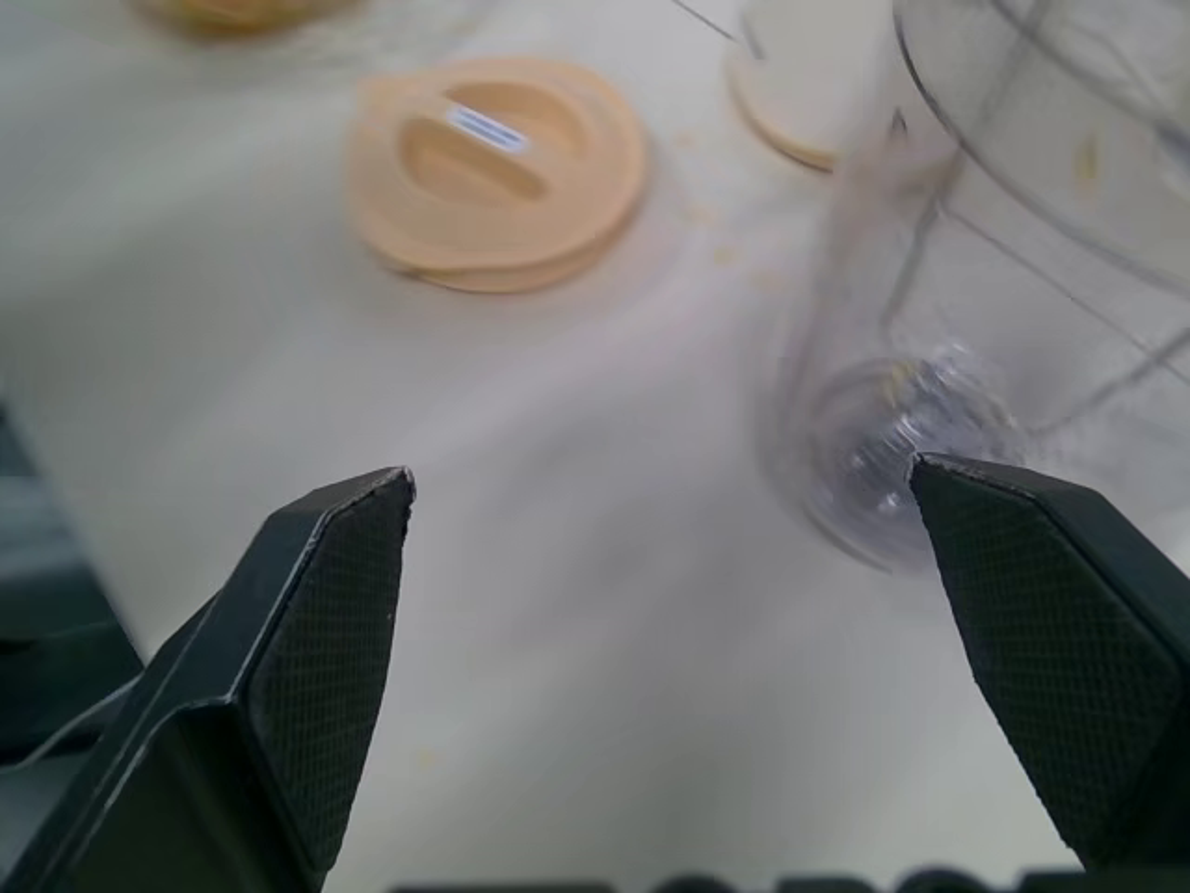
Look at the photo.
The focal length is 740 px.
Ignore everything else; how wide is the lid at pixel [497, 172] in inches? Just the number.
Answer: 4.9
